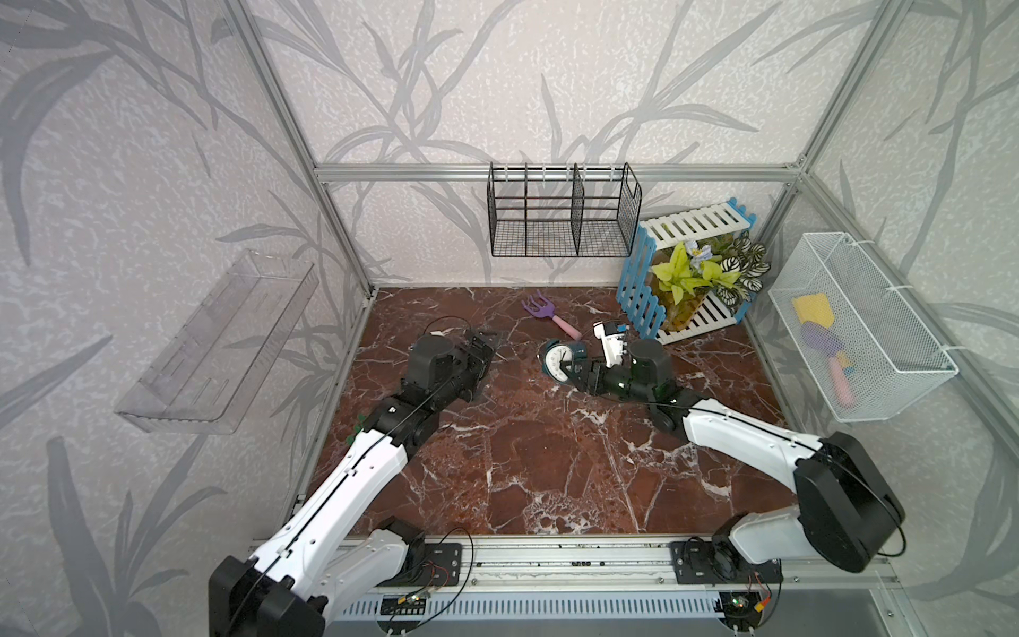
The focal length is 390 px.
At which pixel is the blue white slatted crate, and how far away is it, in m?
(638, 291), 1.038 m
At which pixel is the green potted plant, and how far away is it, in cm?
(727, 269), 89.9 cm
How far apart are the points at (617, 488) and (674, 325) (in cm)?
48.4
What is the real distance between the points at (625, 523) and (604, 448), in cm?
15.9
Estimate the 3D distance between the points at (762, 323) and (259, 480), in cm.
133.9
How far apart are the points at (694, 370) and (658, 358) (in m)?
0.46
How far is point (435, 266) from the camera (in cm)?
121.8
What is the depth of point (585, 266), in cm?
122.6
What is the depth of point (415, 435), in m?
0.54
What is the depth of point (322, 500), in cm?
44.7
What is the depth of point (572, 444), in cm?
91.0
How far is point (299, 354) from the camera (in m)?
0.94
